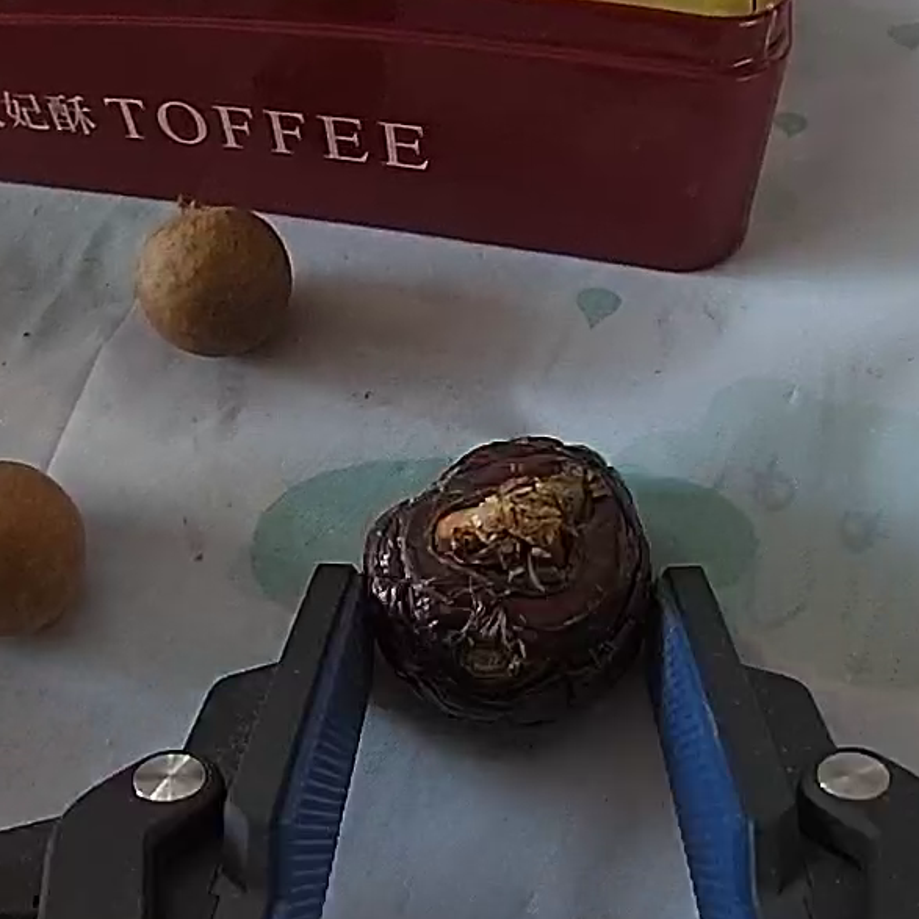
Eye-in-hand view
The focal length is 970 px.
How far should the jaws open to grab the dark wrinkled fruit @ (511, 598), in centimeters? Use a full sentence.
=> Measured across, the dark wrinkled fruit @ (511, 598) comes to 3.4 cm.
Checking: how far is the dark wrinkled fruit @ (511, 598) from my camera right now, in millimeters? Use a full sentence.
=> Looking through the camera, the dark wrinkled fruit @ (511, 598) is about 108 mm away.
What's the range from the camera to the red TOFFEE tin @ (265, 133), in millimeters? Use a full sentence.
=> The red TOFFEE tin @ (265, 133) is at a depth of 159 mm.
